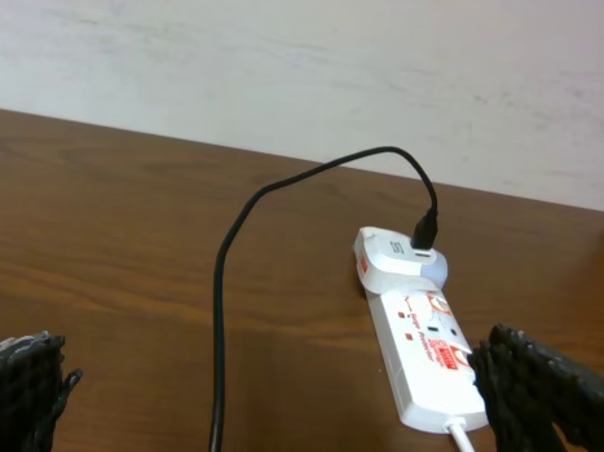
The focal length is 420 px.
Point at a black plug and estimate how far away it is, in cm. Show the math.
Pixel: (424, 234)
Edges: (419, 250), (433, 209)
Span in the image = sqrt((433 - 419)^2 + (250 - 209)^2) = 43 px
Physical span: about 3.7 cm
Distance = focal length * physical span / span in the image = 420 * 3.7 / 43 = 36.1 cm
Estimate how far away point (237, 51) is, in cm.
55.1
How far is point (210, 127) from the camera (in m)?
0.606
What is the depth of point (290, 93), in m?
0.578
